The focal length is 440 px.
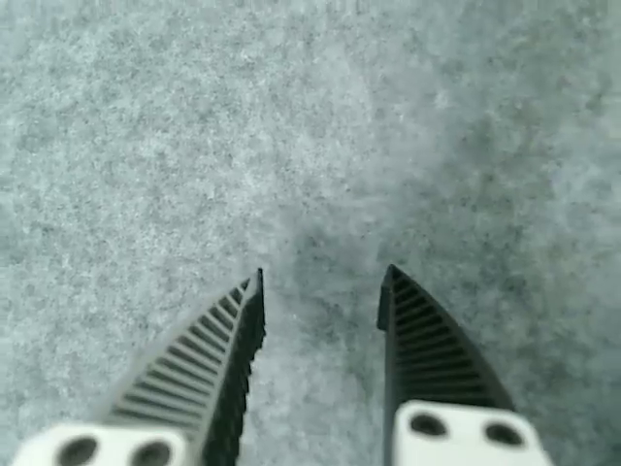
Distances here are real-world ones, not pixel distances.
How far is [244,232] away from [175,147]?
36mm

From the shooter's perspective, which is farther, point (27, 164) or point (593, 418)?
point (27, 164)

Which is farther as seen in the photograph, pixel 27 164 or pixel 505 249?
pixel 27 164

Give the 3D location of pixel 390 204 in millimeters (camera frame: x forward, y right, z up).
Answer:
(128, 26, 7)

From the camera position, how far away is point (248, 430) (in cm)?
12.8

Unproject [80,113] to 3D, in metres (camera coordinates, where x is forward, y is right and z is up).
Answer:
(0.147, -0.073, 0.038)

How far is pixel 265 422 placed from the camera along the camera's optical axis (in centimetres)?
12.8

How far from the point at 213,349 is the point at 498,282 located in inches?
3.07

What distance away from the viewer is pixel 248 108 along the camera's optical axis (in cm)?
13.8

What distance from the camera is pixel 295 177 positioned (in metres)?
0.133

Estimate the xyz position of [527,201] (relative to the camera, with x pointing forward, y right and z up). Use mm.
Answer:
(122, 62, 7)

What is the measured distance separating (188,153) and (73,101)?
0.046 meters

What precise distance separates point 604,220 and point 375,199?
6.1cm

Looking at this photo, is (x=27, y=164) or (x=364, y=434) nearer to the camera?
(x=364, y=434)

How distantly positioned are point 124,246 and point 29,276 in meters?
0.035

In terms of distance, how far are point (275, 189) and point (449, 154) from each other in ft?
0.170

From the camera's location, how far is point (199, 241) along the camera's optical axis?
0.136 m

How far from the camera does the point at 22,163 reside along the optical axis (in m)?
0.149

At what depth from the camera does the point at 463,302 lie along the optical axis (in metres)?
0.122

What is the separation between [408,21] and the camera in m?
0.132

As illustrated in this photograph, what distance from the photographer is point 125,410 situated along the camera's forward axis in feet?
0.268
